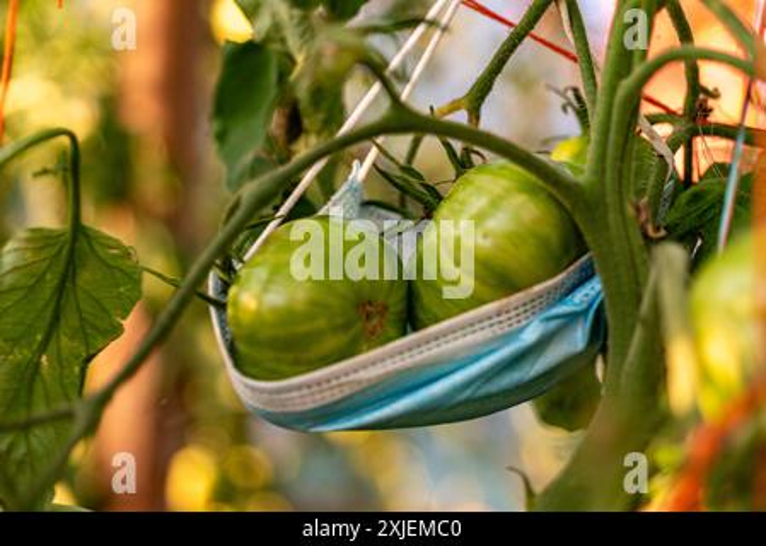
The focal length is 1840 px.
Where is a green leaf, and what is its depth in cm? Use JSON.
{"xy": [244, 106], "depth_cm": 73.7}
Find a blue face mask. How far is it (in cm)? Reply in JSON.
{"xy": [439, 359], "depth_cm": 78.8}
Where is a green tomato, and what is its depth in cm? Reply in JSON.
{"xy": [314, 299], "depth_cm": 80.0}
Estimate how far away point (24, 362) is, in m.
0.89
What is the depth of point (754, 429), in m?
0.61
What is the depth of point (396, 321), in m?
0.82
